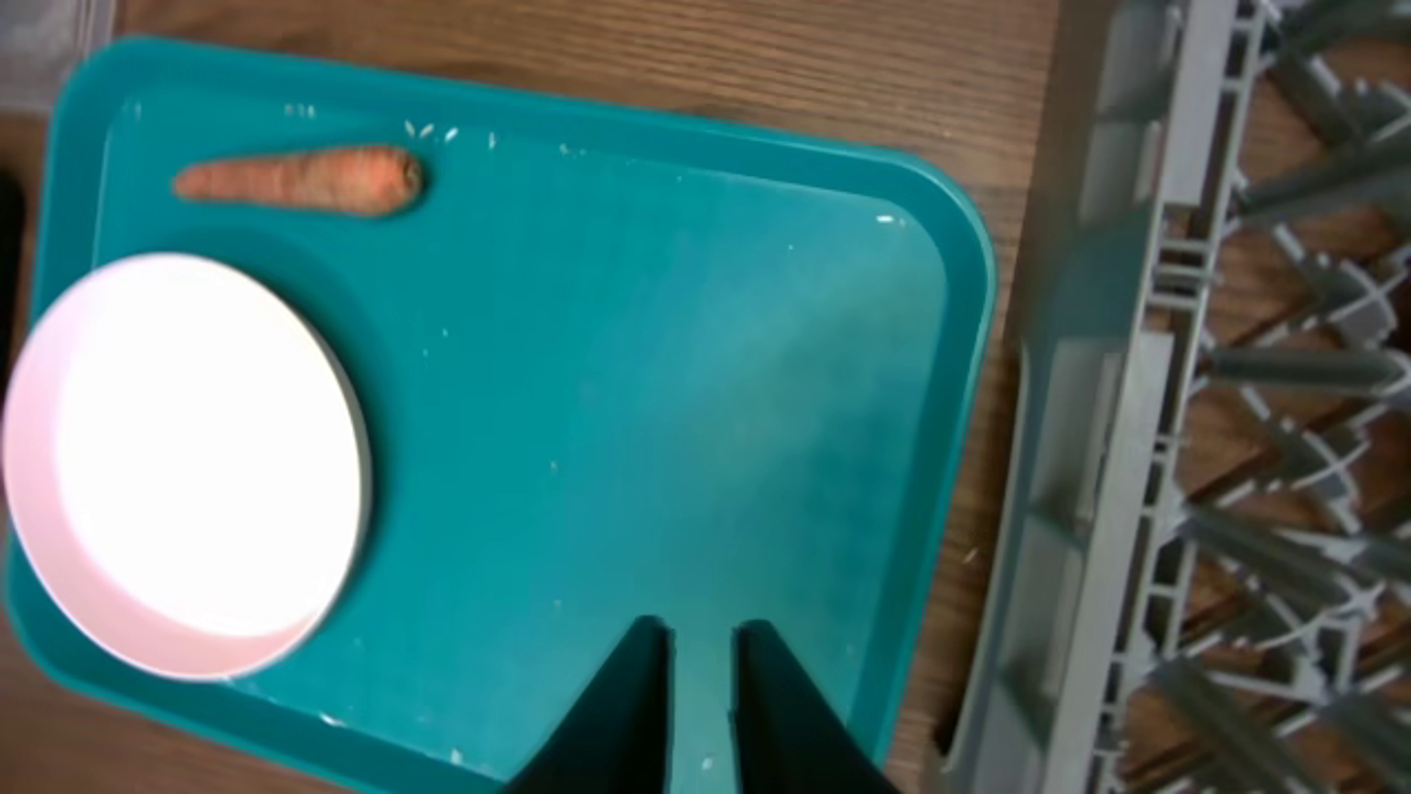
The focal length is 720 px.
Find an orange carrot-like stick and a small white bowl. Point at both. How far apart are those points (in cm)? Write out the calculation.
Orange carrot-like stick: at (360, 179), depth ≈ 27.7 cm
Small white bowl: at (184, 444), depth ≈ 32.7 cm
Gap across the image ≈ 15.0 cm
Depth gap = 32.7 - 27.7 = 5.0 cm
Straight-line distance = sqrt(gap across the image^2 + depth gap^2) = sqrt(15.0^2 + 5.0^2) = 15.8 cm
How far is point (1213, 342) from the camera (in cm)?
23.6
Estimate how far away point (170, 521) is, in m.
0.331
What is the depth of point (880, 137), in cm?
26.8
